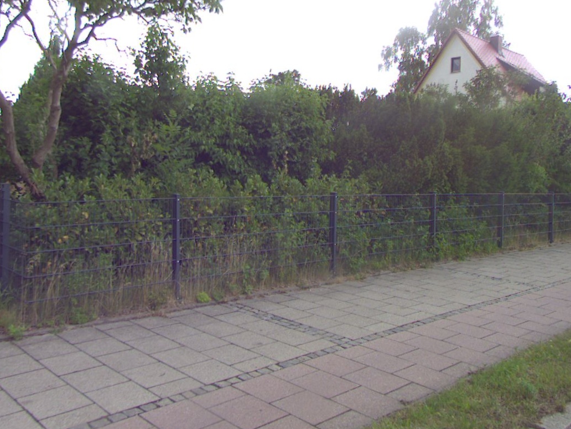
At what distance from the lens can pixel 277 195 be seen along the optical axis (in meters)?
7.85

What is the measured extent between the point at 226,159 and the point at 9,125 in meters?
2.94

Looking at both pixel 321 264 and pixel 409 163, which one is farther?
pixel 409 163

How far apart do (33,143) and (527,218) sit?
1154cm

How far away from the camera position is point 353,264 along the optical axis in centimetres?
759

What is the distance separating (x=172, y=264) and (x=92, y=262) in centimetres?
112

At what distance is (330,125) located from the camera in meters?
9.57

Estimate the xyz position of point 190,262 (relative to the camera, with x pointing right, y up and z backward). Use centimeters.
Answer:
(-108, -51, -611)

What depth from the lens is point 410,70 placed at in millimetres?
48067

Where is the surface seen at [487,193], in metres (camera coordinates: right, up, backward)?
(4.07, 0.43, -11.76)

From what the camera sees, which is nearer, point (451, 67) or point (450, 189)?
point (450, 189)

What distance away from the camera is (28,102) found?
262 inches

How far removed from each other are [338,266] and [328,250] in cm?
24

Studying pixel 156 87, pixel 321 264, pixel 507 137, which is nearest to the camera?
pixel 321 264

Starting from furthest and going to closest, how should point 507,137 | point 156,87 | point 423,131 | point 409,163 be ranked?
point 507,137 → point 423,131 → point 409,163 → point 156,87

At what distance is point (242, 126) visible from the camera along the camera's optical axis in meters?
7.88

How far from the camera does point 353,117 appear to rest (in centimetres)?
1026

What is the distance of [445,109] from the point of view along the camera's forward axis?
9.98 meters

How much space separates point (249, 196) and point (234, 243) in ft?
2.00

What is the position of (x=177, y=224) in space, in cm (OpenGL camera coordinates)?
(-126, -11, -632)

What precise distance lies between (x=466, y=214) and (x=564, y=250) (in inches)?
93.2

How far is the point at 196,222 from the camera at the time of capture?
21.1 ft

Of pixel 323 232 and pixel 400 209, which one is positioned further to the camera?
pixel 400 209
